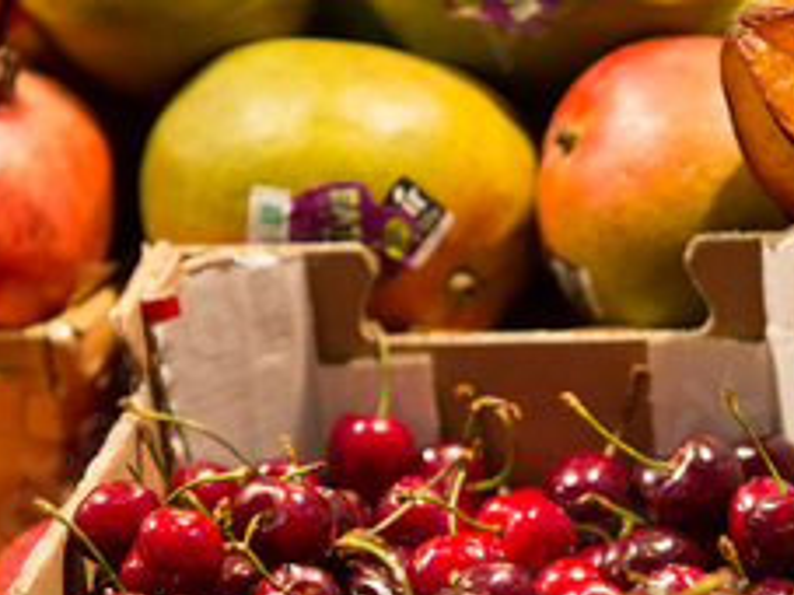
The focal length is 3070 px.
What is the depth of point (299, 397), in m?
0.93
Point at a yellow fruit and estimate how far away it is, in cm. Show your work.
Location: (355, 145)
Endpoints: (166, 106), (529, 222)
Size in the image = sqrt((529 - 166)^2 + (222 - 106)^2) = 381 px
Physical size ≈ 12.0 cm
Distance = focal length * physical size / size in the image = 3070 * 12.0 / 381 = 96.7 cm
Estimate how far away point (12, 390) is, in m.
0.94
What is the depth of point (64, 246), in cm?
95.1
